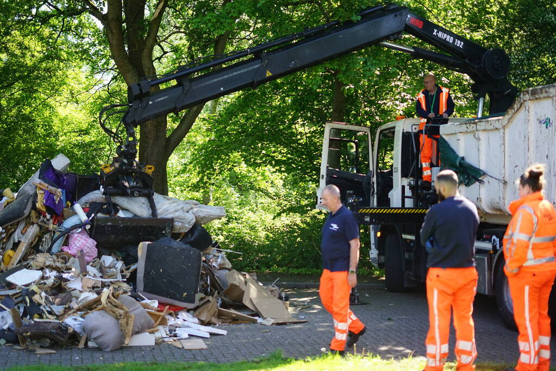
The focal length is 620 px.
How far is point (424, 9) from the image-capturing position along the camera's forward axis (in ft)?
42.3

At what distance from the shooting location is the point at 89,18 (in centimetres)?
1742

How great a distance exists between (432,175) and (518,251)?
13.7 ft

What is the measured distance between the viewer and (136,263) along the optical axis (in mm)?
8867

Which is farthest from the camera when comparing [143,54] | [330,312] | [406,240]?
[143,54]

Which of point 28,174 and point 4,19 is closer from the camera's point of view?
point 4,19

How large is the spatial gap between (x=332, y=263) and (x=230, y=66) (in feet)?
12.8

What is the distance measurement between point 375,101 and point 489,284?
688 centimetres

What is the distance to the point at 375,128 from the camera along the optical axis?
14188mm

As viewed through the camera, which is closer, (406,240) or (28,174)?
(406,240)

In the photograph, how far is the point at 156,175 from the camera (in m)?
13.9

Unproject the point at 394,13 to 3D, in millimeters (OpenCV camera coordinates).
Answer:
(1831, -2704, 9781)

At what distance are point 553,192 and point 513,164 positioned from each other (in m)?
0.82

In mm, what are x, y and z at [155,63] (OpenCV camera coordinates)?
(-4992, -4970, 25250)

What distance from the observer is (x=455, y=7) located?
45.0ft

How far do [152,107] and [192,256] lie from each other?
84.4 inches

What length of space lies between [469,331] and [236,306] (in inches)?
174

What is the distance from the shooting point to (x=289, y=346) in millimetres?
7090

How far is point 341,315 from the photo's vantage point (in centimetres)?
626

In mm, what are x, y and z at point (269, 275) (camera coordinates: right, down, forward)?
(-176, 1951, 13438)

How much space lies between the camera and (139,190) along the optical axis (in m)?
9.23

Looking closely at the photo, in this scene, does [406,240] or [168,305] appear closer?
[168,305]

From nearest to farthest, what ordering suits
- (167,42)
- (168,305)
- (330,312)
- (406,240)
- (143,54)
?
1. (330,312)
2. (168,305)
3. (406,240)
4. (143,54)
5. (167,42)
